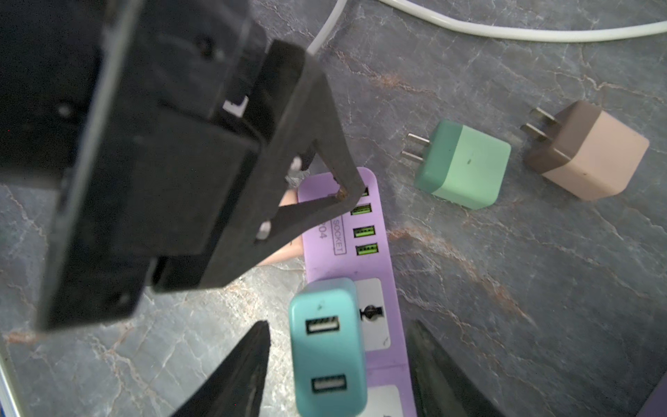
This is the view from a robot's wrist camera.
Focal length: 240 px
If the gripper was sweeping leftward in the camera view to line up with the teal plug @ (464, 161) and stopped now, which describes its error, overshot or stopped short? Answer: overshot
Which direction of camera yaw, left or right, would bring the teal plug @ (464, 161) closer to the middle of the image? Answer: right
